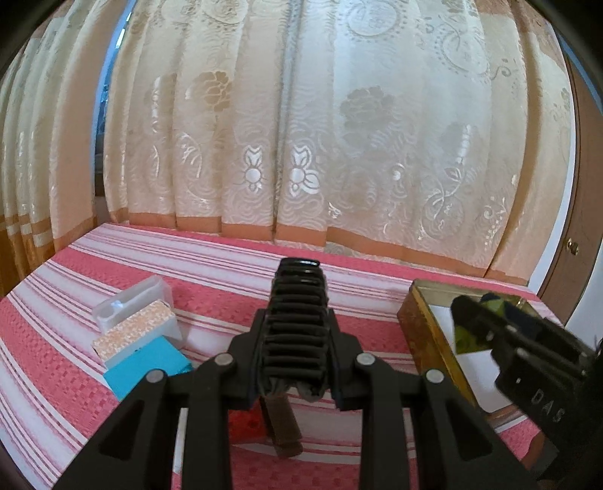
The estimated depth of the point at (x=351, y=405) from the camera is 2.6 inches.
Of the pair the point at (x=420, y=340) and the point at (x=226, y=244), the one farther out is the point at (x=226, y=244).
By my estimate, the point at (x=181, y=270) is 11.4 inches from the camera.
The nearer to the camera, of the point at (x=126, y=212) and the point at (x=377, y=75), is the point at (x=377, y=75).
The distance from the point at (x=126, y=212) to the point at (x=181, y=270) is 10.1 inches.
